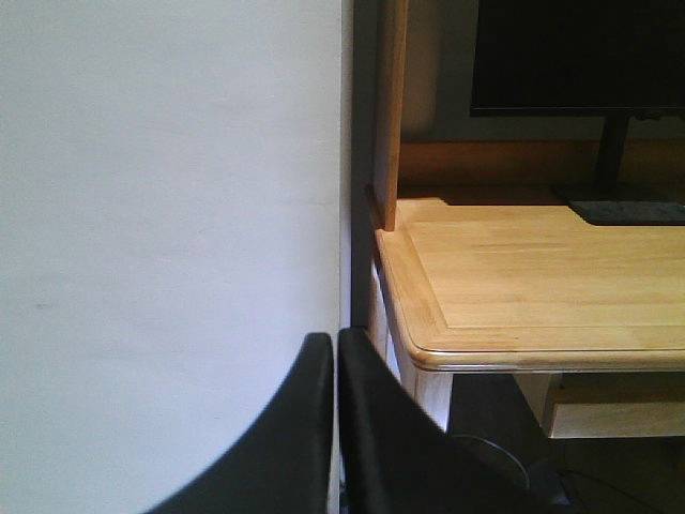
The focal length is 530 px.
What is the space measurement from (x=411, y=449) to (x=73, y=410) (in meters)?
0.97

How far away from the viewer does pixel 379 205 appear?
828 millimetres

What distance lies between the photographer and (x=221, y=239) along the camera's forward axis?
77.3cm

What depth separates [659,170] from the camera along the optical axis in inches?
38.38

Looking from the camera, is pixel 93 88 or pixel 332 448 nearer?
pixel 332 448

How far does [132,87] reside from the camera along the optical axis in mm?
685

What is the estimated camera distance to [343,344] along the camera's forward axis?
0.362ft

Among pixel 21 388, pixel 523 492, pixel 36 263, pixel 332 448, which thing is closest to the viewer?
pixel 523 492

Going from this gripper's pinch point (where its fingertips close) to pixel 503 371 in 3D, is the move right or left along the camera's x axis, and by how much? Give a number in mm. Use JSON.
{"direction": "right", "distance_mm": 159}

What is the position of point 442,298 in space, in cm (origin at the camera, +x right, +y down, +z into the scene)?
(12.3, 7.1, 58.5)

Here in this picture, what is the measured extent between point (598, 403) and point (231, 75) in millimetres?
560

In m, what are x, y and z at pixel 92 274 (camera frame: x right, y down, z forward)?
(-0.353, 0.061, 0.792)

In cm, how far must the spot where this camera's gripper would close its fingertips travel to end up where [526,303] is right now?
50.3

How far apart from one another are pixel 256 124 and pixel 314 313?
303 millimetres

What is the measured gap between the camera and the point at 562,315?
0.55 m

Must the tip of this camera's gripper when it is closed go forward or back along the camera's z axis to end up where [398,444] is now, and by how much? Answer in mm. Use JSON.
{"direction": "back", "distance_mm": 47}

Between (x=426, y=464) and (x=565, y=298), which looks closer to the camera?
(x=426, y=464)

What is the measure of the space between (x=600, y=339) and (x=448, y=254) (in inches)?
8.69

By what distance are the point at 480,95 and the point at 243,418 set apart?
0.64 metres

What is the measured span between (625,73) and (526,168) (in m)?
0.23

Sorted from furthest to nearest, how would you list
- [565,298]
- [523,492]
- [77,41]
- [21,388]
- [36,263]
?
[21,388] → [36,263] → [77,41] → [565,298] → [523,492]

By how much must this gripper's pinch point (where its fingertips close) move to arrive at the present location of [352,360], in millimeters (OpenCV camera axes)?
(4, -6, -20)

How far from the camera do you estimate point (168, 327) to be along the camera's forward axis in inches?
32.63

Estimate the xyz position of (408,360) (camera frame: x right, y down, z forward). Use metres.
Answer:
(0.075, 0.123, 0.516)

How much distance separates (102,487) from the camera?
3.163 ft

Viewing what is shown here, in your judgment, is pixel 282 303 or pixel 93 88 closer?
pixel 93 88

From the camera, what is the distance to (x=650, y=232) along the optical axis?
0.76 meters
